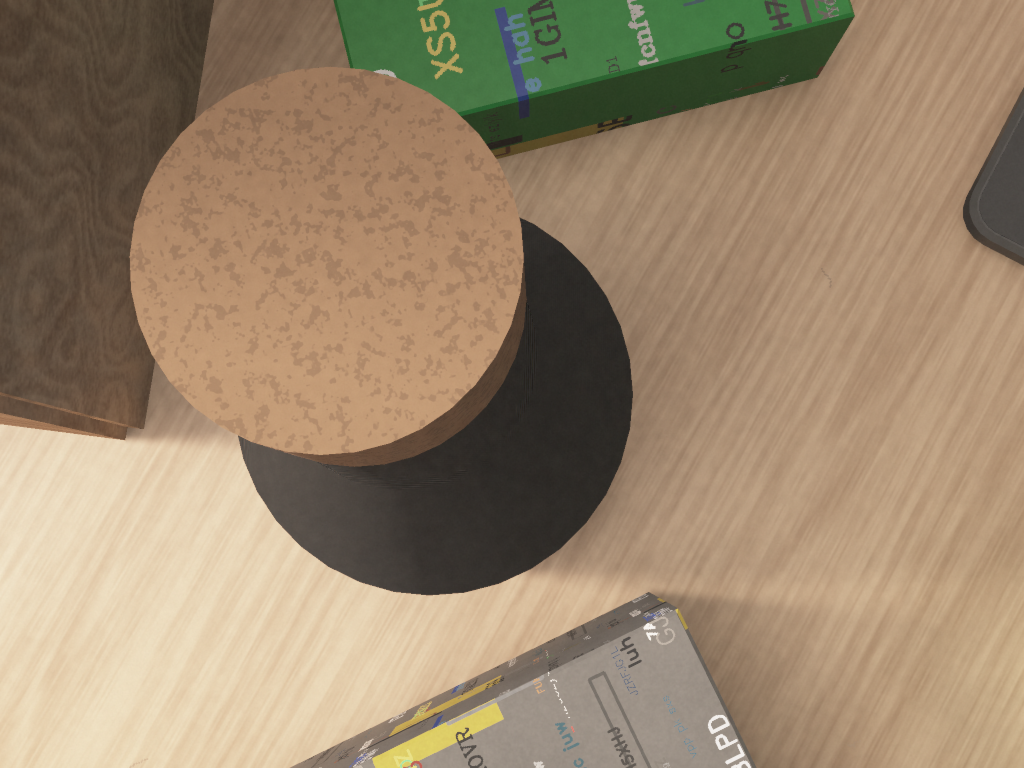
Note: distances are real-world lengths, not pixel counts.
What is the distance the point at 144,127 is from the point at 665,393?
14.6cm

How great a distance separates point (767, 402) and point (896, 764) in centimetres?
9.6

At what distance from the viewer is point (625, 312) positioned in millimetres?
327

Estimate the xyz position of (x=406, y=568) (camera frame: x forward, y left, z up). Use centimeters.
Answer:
(17.2, 1.5, -2.6)

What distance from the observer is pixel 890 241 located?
328mm

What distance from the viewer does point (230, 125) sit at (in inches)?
3.77

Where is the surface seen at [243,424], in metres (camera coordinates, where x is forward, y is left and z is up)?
(0.093, 0.020, -0.003)

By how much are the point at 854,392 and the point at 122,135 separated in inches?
7.55

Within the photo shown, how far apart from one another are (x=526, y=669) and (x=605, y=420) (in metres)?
0.12

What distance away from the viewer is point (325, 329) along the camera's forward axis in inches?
3.69

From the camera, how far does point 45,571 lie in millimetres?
323

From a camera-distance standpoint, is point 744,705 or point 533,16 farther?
point 744,705

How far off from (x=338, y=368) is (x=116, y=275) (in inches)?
8.53

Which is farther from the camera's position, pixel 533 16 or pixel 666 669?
pixel 533 16

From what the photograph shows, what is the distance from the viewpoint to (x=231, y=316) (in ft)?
0.31

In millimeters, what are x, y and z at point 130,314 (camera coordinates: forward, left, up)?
(306, 94, 17)

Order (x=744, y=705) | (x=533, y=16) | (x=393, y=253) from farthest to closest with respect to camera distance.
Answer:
(x=744, y=705)
(x=533, y=16)
(x=393, y=253)

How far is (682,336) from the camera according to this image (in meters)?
0.33

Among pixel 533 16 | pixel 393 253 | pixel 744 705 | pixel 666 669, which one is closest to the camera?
pixel 393 253

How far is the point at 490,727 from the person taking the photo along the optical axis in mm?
247

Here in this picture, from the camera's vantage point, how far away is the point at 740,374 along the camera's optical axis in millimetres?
324

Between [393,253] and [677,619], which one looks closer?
[393,253]

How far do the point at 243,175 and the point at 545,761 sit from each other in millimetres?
177
